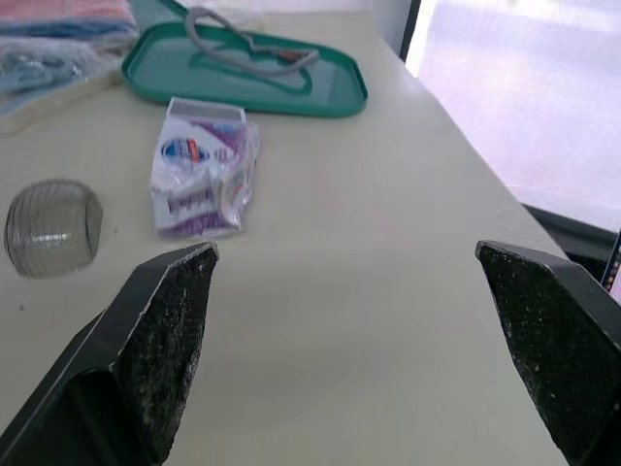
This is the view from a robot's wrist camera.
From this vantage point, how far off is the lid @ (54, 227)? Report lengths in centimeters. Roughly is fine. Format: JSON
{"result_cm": 24}

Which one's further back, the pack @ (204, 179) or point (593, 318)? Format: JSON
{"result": "pack @ (204, 179)"}

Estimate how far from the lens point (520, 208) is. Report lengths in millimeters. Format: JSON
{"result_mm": 307}

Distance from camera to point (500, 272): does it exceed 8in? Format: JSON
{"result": false}

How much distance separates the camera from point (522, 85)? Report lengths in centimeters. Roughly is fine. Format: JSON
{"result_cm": 84}

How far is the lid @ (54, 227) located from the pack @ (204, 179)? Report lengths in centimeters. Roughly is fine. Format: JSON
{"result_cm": 10}

